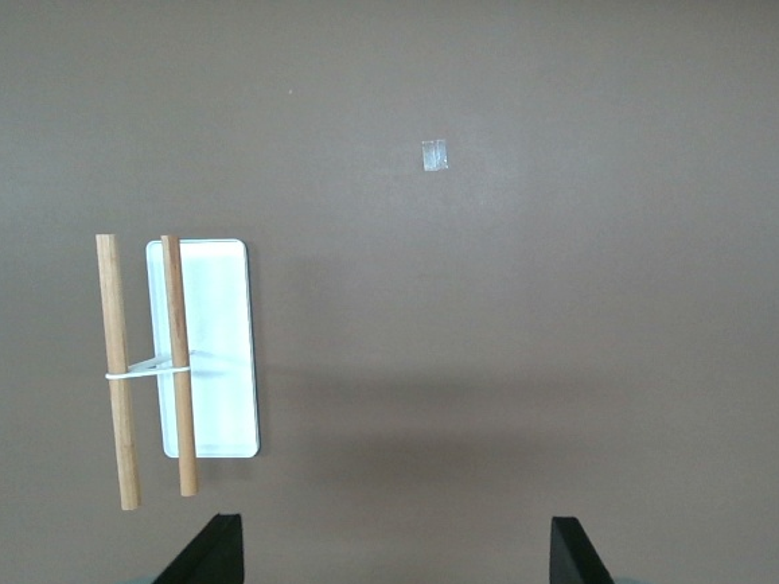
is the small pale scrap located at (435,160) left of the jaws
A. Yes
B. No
B.
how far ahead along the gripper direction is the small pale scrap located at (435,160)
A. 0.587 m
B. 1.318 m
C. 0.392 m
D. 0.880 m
C.
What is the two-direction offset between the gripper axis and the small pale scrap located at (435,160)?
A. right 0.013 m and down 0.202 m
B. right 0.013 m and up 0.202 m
B.
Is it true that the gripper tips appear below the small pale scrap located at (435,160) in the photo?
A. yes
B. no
A.
